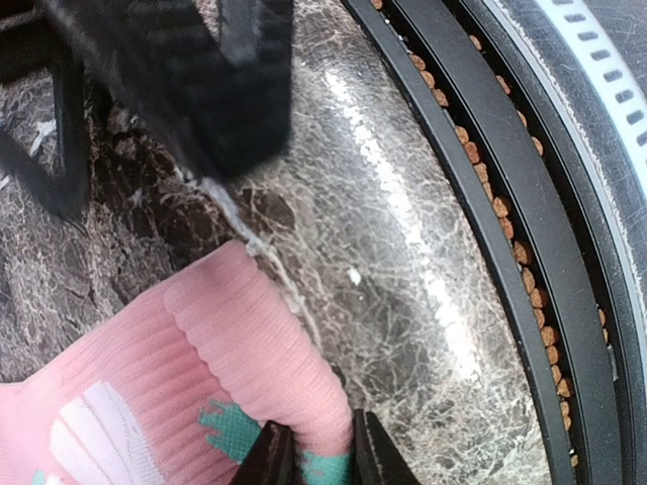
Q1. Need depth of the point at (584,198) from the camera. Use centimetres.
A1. 10.6

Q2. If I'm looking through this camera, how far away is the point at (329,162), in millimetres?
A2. 109

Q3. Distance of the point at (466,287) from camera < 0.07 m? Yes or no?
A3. No.

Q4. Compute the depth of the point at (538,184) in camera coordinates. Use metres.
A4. 0.107

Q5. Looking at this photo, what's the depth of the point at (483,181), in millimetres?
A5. 113

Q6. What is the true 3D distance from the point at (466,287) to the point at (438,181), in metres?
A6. 0.036

